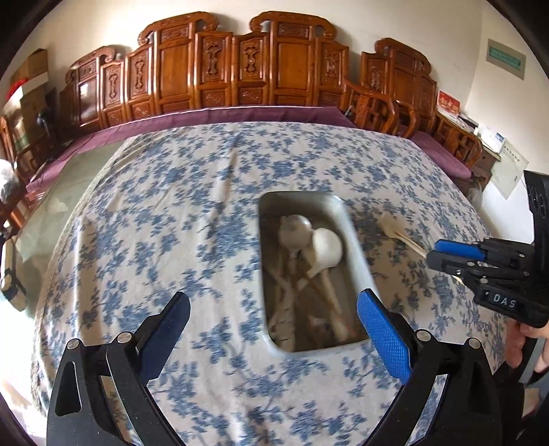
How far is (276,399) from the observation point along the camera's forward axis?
17.0 cm

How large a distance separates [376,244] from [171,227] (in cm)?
33.0

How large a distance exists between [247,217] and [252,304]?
14.2 centimetres

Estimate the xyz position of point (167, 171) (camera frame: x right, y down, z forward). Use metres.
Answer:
(-0.234, -0.136, 0.407)

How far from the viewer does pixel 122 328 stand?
19.7 centimetres

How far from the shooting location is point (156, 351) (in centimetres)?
6.9

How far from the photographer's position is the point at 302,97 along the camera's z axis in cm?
107.4

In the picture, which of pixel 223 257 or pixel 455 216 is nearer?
pixel 223 257

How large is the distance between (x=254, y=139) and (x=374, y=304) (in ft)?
1.686

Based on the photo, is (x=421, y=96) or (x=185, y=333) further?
(x=421, y=96)

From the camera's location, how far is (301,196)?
300 millimetres

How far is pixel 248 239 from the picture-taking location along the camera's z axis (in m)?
0.303

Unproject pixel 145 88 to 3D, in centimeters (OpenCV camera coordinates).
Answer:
(-79.7, -89.8, 88.9)

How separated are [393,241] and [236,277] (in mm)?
261

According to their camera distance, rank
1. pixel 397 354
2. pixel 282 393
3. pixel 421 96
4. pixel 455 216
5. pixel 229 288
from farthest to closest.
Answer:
1. pixel 421 96
2. pixel 455 216
3. pixel 229 288
4. pixel 282 393
5. pixel 397 354

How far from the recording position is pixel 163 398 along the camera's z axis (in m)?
0.153

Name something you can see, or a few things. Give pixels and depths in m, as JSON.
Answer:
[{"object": "floral-clothed desk", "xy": [154, 240], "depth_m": 0.290}, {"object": "metal tray", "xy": [357, 254], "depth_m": 0.243}]

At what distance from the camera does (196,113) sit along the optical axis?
3.149 feet
